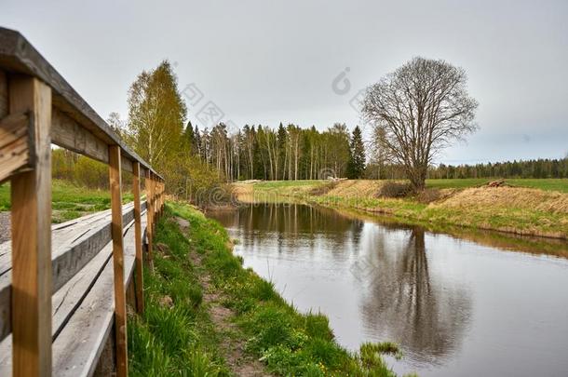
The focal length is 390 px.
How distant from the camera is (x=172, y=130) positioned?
24344 millimetres

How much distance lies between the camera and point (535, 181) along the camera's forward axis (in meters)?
31.1

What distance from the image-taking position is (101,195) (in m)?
16.0

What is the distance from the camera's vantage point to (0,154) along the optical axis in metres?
1.04

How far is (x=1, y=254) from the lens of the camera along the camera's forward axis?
3055 mm

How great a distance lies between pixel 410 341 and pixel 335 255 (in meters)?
6.40

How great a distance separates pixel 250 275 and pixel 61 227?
4.52 meters

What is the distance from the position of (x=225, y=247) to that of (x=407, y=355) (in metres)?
6.30

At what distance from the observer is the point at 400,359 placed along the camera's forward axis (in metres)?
5.76

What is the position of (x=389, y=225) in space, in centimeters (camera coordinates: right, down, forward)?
(547, 193, 2019)

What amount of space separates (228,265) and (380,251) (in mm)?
6620

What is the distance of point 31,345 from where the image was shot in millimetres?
1166

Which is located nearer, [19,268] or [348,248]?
[19,268]

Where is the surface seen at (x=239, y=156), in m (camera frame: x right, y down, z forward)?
(-8.27, -5.92, 72.94)

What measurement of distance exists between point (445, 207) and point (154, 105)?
720 inches

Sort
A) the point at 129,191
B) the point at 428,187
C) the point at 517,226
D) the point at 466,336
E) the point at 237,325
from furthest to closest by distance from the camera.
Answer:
the point at 428,187 → the point at 129,191 → the point at 517,226 → the point at 466,336 → the point at 237,325

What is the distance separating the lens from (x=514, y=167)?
4500 cm

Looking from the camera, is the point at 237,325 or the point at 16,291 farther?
the point at 237,325

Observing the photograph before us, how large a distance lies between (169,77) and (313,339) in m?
22.5

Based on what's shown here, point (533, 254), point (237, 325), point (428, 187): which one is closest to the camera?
point (237, 325)

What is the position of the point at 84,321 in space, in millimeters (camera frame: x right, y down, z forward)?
(-1250, 833, 2441)

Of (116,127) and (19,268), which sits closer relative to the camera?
(19,268)

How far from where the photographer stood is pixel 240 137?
237ft
